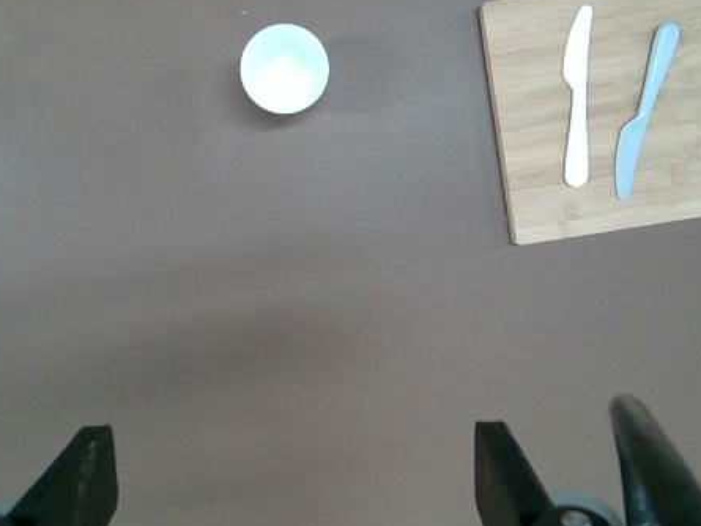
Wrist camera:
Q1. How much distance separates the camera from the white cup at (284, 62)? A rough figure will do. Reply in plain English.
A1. That's 54 cm.

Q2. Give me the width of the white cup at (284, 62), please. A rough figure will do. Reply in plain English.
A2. My estimate is 8 cm.

